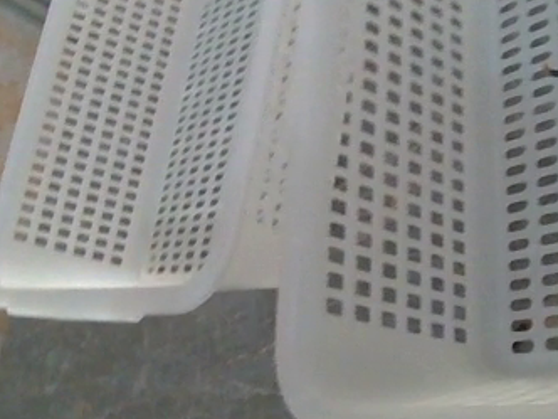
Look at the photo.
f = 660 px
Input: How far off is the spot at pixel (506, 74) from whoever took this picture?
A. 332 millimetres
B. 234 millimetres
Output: A
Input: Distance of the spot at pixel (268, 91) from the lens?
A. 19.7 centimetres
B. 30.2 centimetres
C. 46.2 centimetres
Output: B
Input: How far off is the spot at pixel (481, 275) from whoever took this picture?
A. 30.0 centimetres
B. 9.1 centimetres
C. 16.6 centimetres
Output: A
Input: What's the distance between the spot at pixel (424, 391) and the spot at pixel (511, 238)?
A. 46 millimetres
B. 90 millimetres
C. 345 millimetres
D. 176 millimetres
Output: B
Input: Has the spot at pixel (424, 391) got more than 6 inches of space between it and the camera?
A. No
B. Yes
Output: B
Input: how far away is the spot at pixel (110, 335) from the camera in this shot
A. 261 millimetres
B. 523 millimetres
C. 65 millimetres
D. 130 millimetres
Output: B
